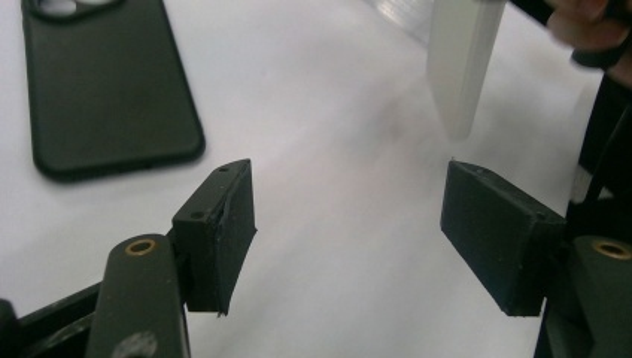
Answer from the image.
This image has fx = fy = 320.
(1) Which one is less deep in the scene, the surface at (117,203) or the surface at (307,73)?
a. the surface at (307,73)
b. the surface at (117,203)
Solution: b.
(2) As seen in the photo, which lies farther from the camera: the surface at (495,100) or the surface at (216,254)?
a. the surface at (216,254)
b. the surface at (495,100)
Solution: b.
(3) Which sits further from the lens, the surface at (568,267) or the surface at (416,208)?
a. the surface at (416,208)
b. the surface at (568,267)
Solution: a.
